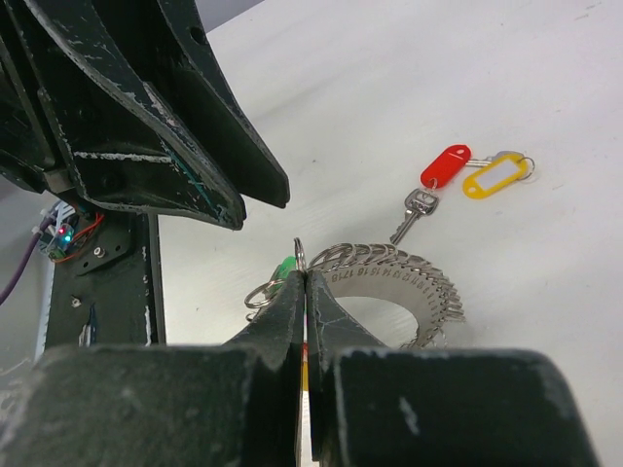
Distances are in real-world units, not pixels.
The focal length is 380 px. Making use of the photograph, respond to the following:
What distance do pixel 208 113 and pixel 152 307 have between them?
23.9 centimetres

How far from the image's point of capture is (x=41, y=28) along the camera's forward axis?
133 mm

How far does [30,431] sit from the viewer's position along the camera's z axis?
0.03 meters

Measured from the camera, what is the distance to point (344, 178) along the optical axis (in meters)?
0.34

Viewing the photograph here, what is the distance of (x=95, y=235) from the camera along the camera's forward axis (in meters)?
0.40

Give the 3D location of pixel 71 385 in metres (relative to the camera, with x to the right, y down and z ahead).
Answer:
(-0.021, 0.013, 0.032)

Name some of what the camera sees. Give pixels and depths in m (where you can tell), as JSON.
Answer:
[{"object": "red-tagged key", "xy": [445, 168], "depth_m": 0.301}, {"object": "keyring", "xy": [409, 284]}, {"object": "yellow-tagged key", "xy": [495, 177], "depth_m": 0.282}, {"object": "green tag", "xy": [284, 268]}]

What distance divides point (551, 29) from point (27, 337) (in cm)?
57.5

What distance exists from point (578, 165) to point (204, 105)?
0.26m

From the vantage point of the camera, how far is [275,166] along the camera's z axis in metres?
0.15

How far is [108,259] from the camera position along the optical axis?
37.8cm

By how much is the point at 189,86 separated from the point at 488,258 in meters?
0.21

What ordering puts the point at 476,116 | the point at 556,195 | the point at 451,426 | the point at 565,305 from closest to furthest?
the point at 451,426, the point at 565,305, the point at 556,195, the point at 476,116

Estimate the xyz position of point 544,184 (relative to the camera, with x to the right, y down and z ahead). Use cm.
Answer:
(16.7, -3.6, 26.9)

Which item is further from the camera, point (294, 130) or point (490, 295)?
point (294, 130)

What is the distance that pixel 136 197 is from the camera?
166 mm

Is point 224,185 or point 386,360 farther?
point 224,185

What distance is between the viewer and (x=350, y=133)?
14.20 inches
